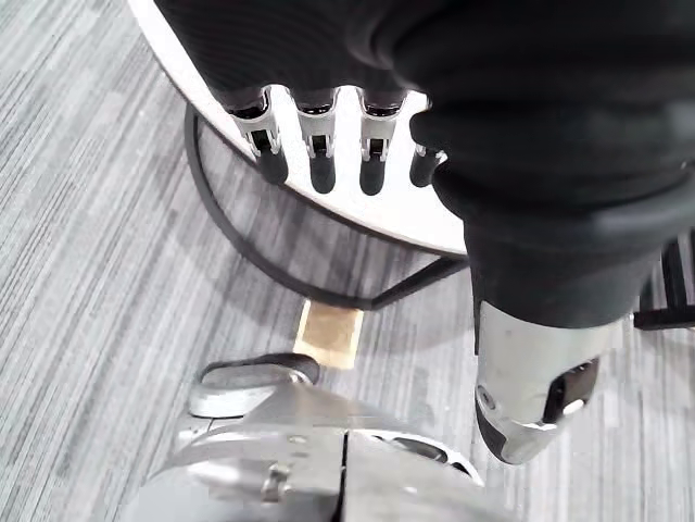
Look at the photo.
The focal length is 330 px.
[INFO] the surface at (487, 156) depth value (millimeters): 58
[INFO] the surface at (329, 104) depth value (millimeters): 126
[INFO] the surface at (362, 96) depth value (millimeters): 121
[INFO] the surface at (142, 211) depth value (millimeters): 558
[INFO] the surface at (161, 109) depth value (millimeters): 606
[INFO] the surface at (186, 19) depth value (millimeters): 68
